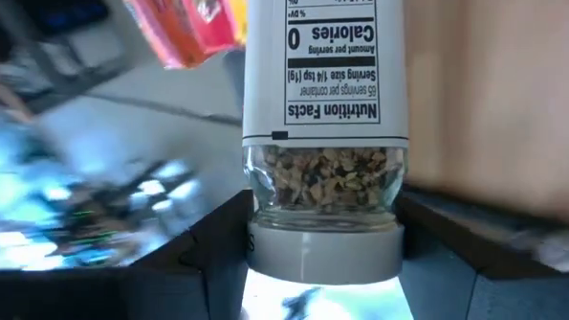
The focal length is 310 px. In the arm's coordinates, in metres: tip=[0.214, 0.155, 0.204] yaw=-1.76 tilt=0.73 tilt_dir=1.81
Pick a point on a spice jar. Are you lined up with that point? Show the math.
Spice jar: at (327, 134)
Spot straight below the gripper: (470, 52)
Error right in the picture ≈ 0.010 m, after correcting for the viewing angle (in raw pixels, the point is left of the landing spot)
Error up in the picture ≈ 0.041 m, after correcting for the viewing angle (in raw pixels, the point is below the landing spot)
Picture right, in the arm's axes = (cos(yaw), sin(yaw)) = (cos(-1.76), sin(-1.76)) = (-0.188, -0.982)
Picture up, in the arm's axes = (-sin(yaw), cos(yaw)) = (0.982, -0.188)
Move = error right · picture right + error up · picture up = 0.010 · (-0.188, -0.982) + 0.041 · (0.982, -0.188) = (0.038, -0.018) m
Target = tip + move = (0.214, 0.155) + (0.038, -0.018) = (0.252, 0.137) m
Length of the move = √(0.038² + (-0.018)²) = 0.042 m
Lined up (within 0.02 m)? 0.042 ≥ 0.02, so no
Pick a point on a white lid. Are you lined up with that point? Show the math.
White lid: at (301, 257)
Spot straight below the gripper: (470, 52)
Error right in the picture ≈ 0.016 m, after correcting for the viewing angle (in raw pixels, the point is left of the landing spot)
Error up in the picture ≈ 0.018 m, after correcting for the viewing angle (in raw pixels, the point is below the landing spot)
Picture right, in the arm's axes = (cos(yaw), sin(yaw)) = (cos(-1.76), sin(-1.76)) = (-0.188, -0.982)
Picture up, in the arm's axes = (-sin(yaw), cos(yaw)) = (0.982, -0.188)
Move = error right · picture right + error up · picture up = 0.016 · (-0.188, -0.982) + 0.018 · (0.982, -0.188) = (0.015, -0.019) m
Target = tip + move = (0.214, 0.155) + (0.015, -0.019) = (0.229, 0.136) m
Length of the move = √(0.015² + (-0.019)²) = 0.024 m
Lined up (within 0.02 m)? 0.024 ≥ 0.02, so no
